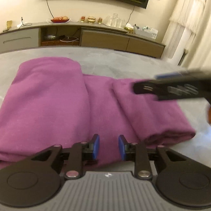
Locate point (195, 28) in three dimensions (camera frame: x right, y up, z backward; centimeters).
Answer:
(129.2, 112.4, -109.3)

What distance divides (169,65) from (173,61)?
1326mm

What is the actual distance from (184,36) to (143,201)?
1928 mm

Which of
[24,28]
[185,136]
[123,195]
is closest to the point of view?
[123,195]

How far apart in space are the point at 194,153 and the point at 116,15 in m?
1.64

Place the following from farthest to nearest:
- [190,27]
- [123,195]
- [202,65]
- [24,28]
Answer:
[202,65]
[190,27]
[24,28]
[123,195]

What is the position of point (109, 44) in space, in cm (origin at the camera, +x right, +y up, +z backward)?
(4.7, 71.3, -127.9)

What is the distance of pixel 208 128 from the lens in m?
0.24

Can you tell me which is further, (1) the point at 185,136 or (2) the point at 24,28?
(2) the point at 24,28

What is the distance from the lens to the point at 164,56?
1.54 metres

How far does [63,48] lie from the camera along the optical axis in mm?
395

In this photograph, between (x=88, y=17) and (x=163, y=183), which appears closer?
(x=163, y=183)

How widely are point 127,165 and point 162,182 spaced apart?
100mm

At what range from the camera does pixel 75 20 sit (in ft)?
4.14

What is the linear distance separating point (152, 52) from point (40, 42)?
143.4 centimetres

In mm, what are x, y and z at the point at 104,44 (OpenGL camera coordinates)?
(-14, 706, -1271)

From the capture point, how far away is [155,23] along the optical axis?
1.45 m

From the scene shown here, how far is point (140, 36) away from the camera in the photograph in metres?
1.33

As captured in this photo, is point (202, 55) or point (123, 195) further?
point (202, 55)

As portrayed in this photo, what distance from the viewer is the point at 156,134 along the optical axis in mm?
158

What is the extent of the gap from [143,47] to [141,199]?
5.345ft

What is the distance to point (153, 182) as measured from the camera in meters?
0.05

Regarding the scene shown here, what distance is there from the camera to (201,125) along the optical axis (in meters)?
0.24
